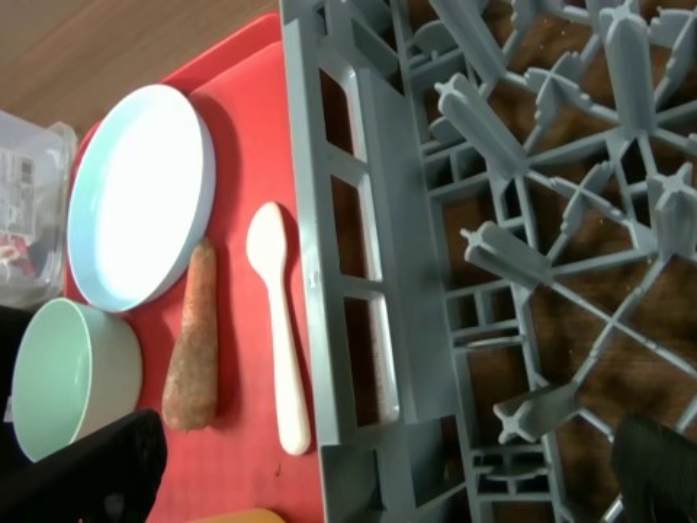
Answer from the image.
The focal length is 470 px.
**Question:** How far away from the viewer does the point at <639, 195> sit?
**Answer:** 18.0 centimeters

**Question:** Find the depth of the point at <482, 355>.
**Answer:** 22.1 centimeters

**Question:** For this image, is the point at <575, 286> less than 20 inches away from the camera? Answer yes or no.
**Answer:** Yes

